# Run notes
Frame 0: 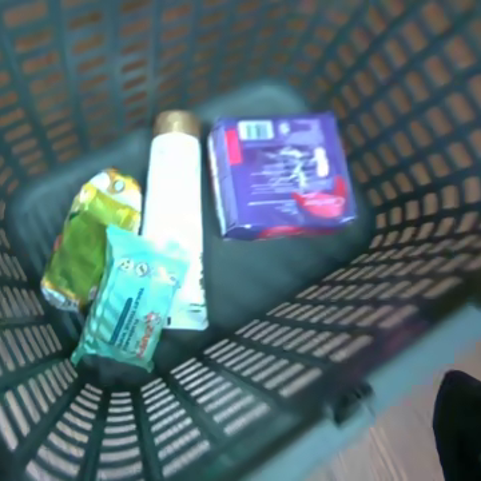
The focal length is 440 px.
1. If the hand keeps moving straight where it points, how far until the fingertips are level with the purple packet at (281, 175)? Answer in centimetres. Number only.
34.0
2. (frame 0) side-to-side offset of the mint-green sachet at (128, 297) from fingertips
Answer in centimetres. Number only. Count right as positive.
-6.3
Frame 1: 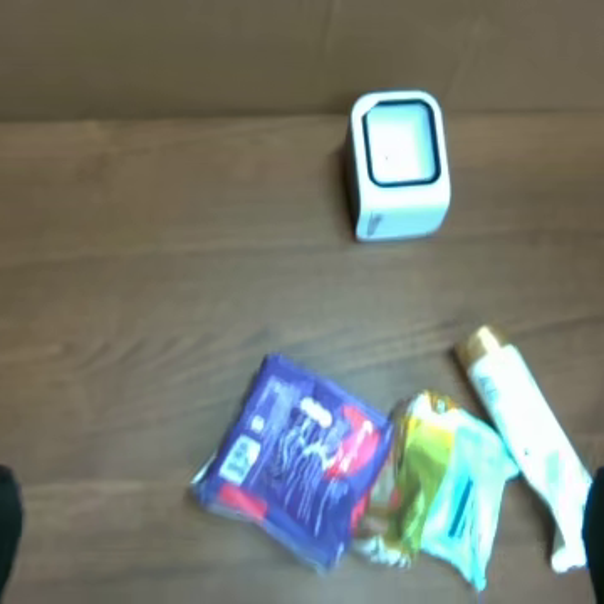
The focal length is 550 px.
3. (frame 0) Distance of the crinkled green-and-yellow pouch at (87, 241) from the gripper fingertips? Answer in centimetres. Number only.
31.2
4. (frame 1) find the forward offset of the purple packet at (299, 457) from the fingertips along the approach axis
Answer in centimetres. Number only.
25.6
